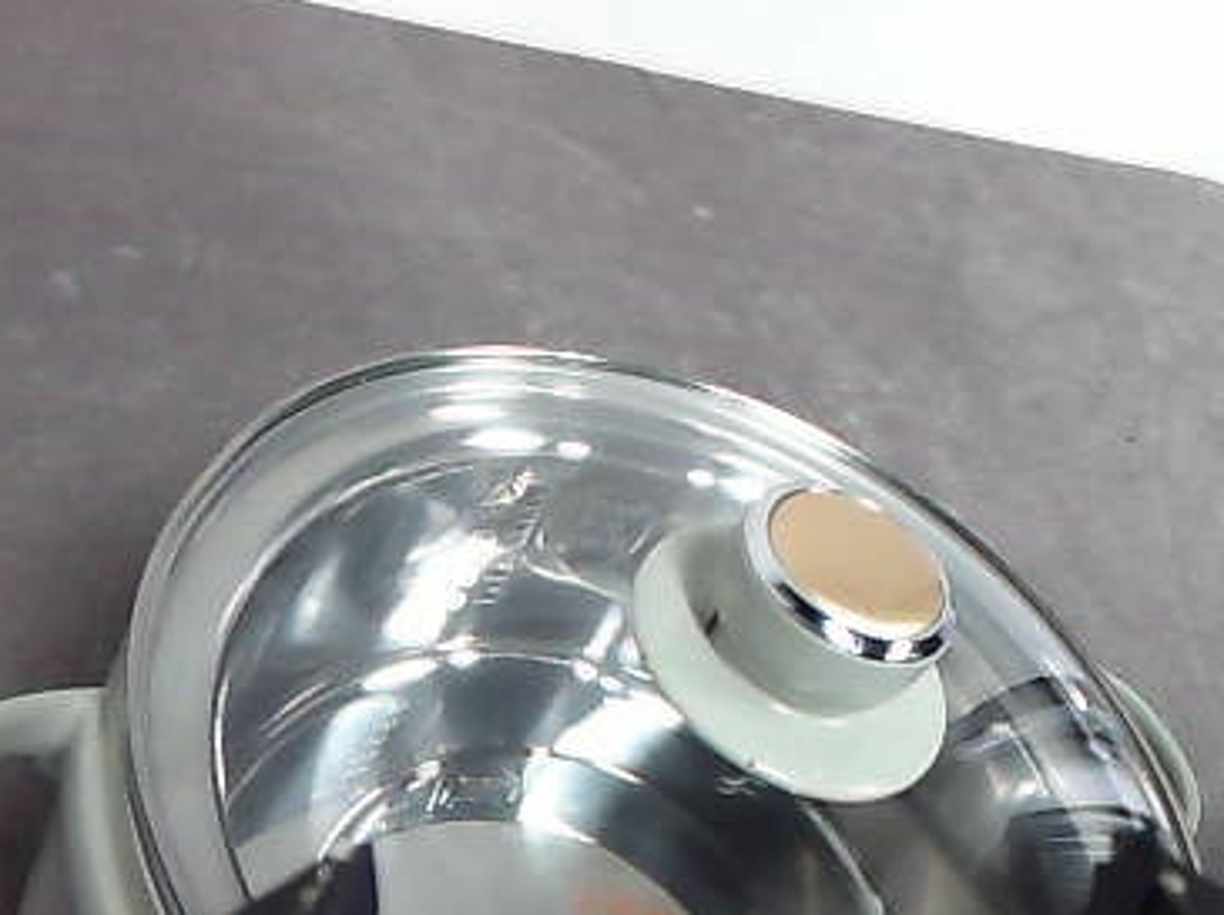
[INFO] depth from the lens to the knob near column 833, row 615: 11 in
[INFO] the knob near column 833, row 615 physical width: 2 in
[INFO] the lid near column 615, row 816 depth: 16 in
